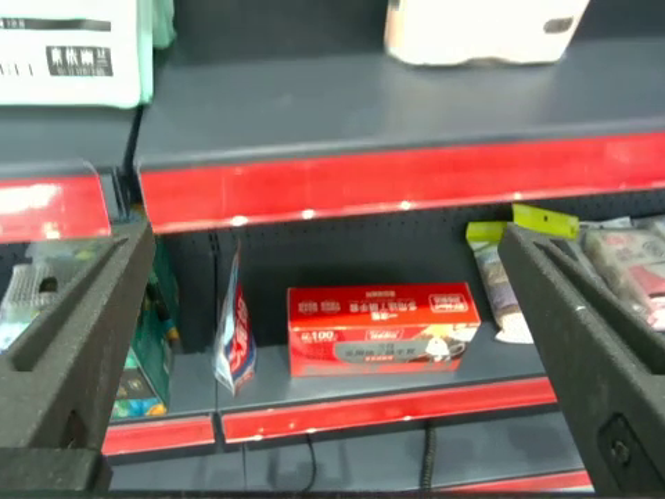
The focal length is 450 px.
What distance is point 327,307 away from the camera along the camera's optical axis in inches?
22.76

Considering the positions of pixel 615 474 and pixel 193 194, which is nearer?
pixel 615 474

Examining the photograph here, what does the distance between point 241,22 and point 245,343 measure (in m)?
0.373

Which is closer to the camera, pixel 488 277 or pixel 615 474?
pixel 615 474

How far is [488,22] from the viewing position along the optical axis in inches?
14.58

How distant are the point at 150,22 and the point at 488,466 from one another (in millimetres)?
986

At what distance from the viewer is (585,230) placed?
82.1 cm

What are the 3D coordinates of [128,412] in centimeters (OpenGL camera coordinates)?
(-26.7, -21.3, -56.6)

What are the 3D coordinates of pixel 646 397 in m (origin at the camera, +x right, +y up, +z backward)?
(0.051, -0.024, -0.077)

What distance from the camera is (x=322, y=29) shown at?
0.444m

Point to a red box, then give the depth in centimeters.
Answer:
[380, 331], 57.2 centimeters

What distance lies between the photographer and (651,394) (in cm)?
7.7

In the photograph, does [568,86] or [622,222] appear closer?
[568,86]

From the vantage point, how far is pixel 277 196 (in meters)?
0.305

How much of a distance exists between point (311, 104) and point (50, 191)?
191 mm

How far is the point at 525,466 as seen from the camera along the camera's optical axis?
37.62 inches

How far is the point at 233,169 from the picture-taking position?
291 millimetres

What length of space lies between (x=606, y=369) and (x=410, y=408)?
60.9 centimetres
